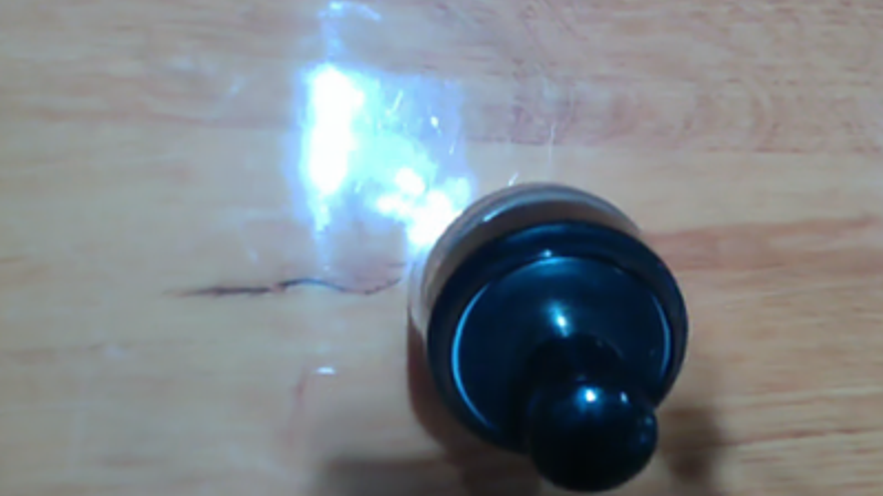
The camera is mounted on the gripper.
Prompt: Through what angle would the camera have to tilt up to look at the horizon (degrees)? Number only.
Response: 85

